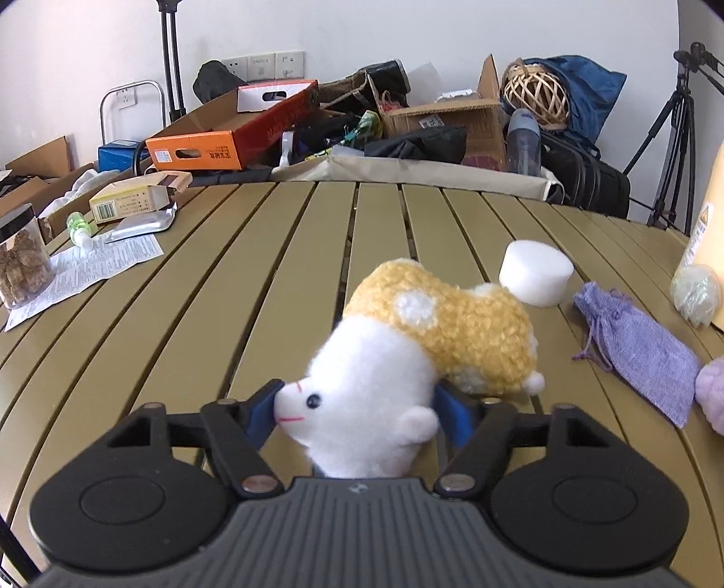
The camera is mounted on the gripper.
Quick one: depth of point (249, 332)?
Roughly 22.6 centimeters
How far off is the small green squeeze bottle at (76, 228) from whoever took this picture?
Roughly 32.4 centimeters
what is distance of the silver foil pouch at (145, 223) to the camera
Roughly 34.9 centimeters
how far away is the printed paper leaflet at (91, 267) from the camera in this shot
Roughly 28.4 centimeters
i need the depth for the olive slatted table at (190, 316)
Roughly 23.2 centimeters
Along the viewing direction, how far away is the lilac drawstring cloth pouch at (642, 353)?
Roughly 19.4 centimeters
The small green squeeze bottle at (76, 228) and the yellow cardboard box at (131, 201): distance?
Roughly 9.0 centimeters
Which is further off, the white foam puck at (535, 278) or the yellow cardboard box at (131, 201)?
The yellow cardboard box
